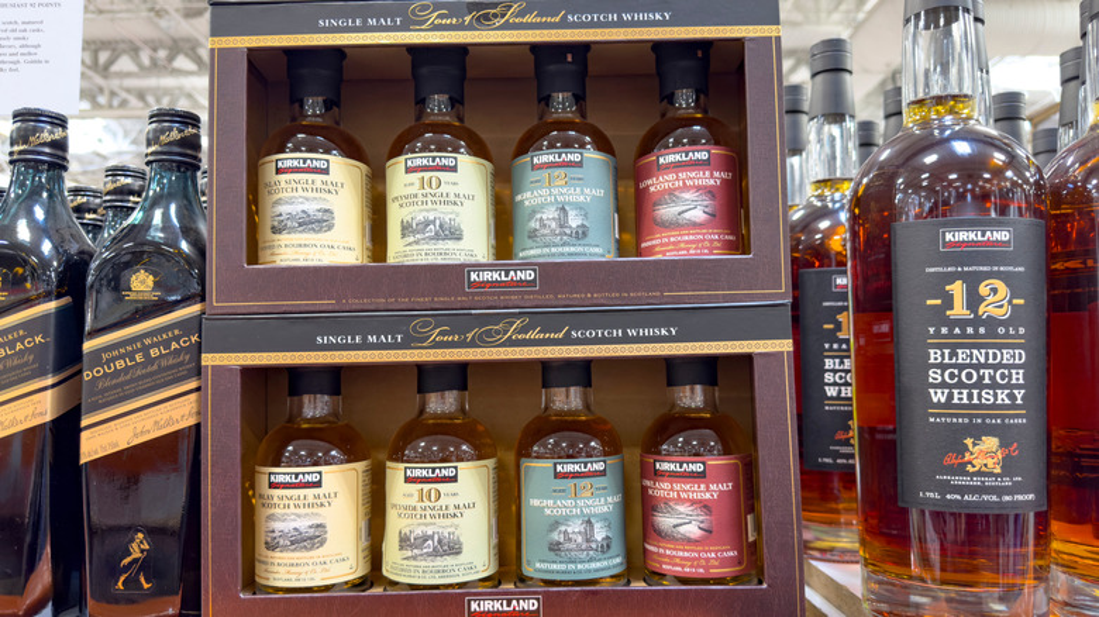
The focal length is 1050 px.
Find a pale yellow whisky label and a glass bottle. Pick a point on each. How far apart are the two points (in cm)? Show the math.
Pale yellow whisky label: pixel (312, 524), depth: about 59.5 cm
Glass bottle: pixel (684, 479), depth: about 60.1 cm
Gap in the image plane: about 21.4 cm
Depth gap = 60.1 - 59.5 = 0.6 cm
Total distance = sqrt(gap in the image plane^2 + depth gap^2) = sqrt(21.4^2 + 0.6^2) = 21.4 cm
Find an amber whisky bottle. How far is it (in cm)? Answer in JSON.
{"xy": [441, 492], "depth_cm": 59.6}
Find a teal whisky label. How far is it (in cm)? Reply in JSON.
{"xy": [572, 517], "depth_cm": 59.9}
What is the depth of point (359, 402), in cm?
69.7
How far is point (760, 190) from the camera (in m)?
0.59
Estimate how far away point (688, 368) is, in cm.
62.7
